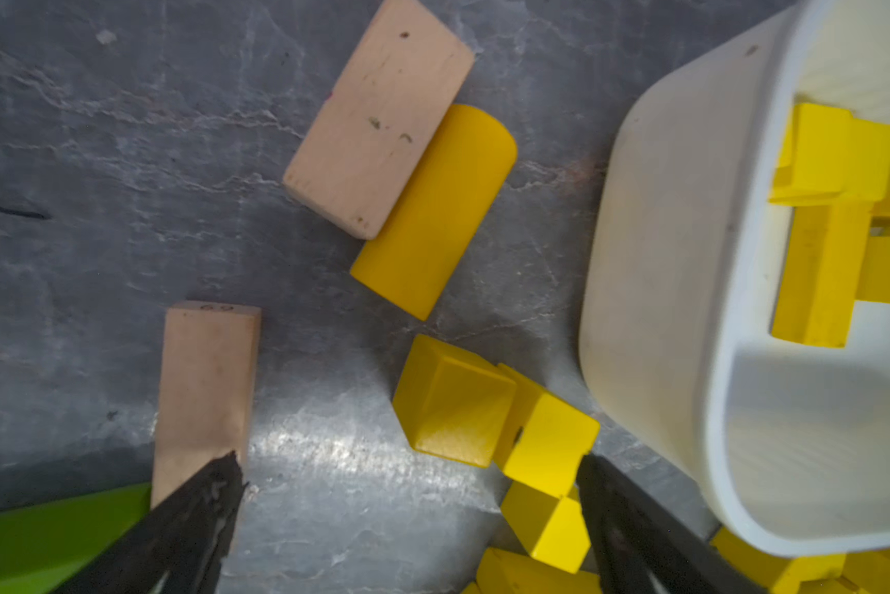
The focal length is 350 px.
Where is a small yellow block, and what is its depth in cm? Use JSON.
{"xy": [547, 433], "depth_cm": 12.0}
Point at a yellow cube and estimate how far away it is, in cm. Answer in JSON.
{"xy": [510, 575], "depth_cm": 14.1}
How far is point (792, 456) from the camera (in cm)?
15.4
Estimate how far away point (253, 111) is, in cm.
11.4
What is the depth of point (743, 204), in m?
0.085
